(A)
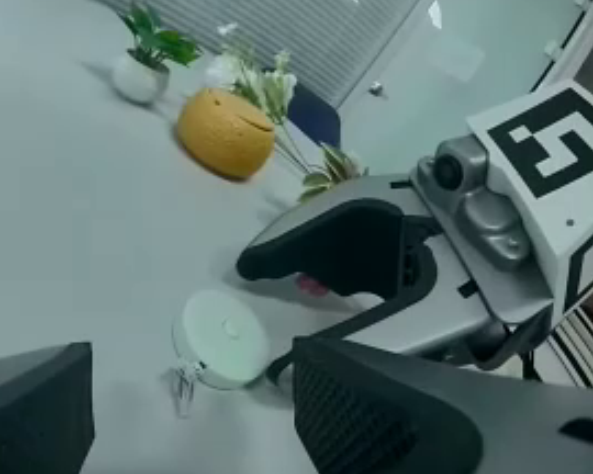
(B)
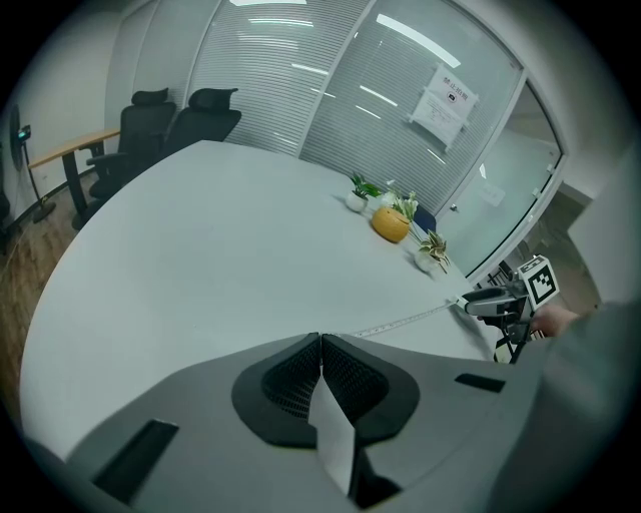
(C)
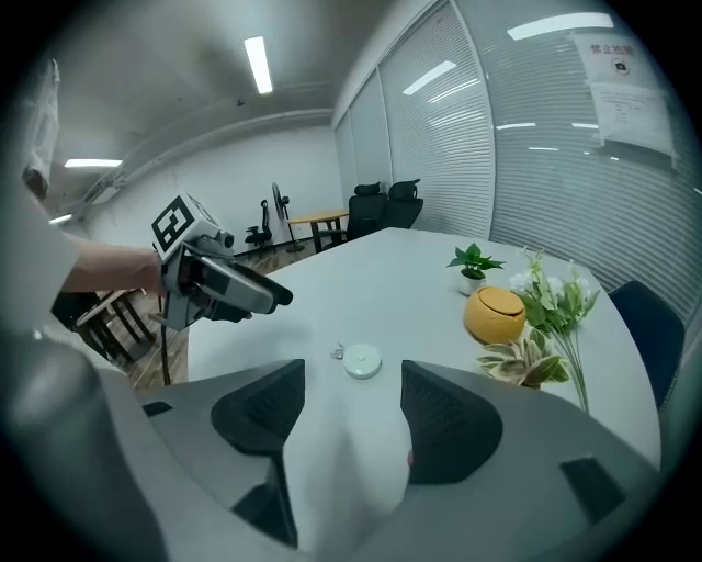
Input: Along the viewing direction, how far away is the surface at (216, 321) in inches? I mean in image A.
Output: 6.7 inches.
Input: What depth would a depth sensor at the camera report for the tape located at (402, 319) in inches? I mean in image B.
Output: 7.4 inches.
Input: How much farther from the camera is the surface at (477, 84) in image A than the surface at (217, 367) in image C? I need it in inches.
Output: 57.0 inches.
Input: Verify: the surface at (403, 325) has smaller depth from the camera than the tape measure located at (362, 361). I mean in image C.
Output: Nope.
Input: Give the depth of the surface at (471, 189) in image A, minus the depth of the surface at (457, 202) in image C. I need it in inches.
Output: -30.8 inches.
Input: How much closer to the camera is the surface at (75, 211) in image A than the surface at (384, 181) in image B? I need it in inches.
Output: 30.6 inches.
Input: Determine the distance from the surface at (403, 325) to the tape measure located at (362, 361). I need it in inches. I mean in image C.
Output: 4.0 inches.
